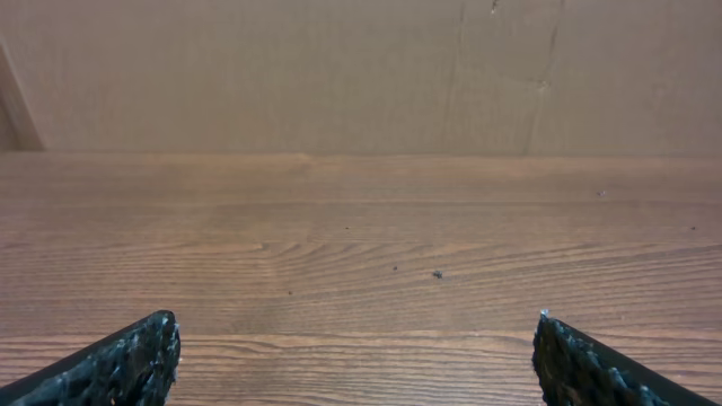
Input: Which one is less deep in the scene, the spot at (342, 155) or the spot at (239, 228)?
Output: the spot at (239, 228)
Input: does the spot at (353, 331) sit further than 60 centimeters away from the lens
Return a boolean.
Output: false
Input: The spot at (697, 236) closer than the spot at (161, 342)? Return a boolean.
Output: false
Input: How far does the camera sit from the spot at (678, 68), in cm? Roughly is fine.
Output: 57 centimeters
Input: Distance between the spot at (678, 68) and the spot at (697, 236) please
Answer in cm. Roughly is fine.
Output: 31 centimeters
Input: Give me the range from the camera to the spot at (431, 359). Answer in cm. Roughly is fine.
Output: 28 centimeters
Input: What's the 3D distance the spot at (342, 155) to the spot at (239, 228), in cm? Roughly is fine.
Output: 25 centimeters
